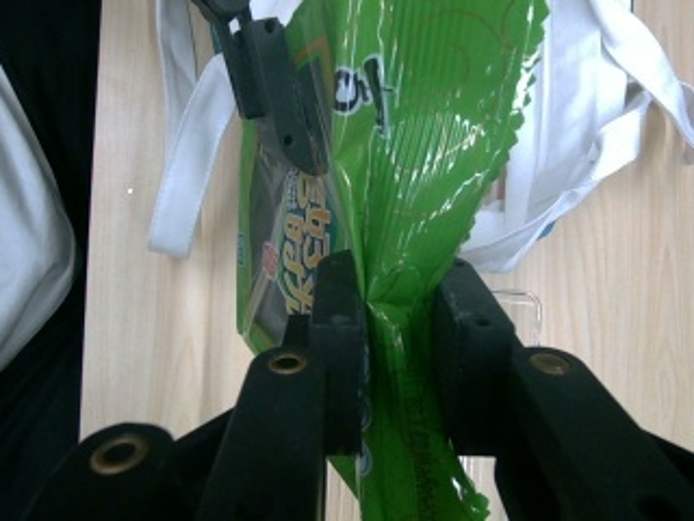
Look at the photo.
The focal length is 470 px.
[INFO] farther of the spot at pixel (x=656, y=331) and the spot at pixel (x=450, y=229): The spot at pixel (x=656, y=331)
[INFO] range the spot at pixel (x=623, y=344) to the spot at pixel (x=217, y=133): 33.3cm
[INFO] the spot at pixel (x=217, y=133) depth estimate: 25.0cm
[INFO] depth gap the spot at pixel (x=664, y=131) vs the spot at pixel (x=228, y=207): 5.5cm
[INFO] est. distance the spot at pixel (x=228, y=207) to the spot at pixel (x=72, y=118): 16.0cm
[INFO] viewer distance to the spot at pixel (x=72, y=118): 36.4cm
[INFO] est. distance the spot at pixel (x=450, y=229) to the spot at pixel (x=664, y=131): 38.1cm
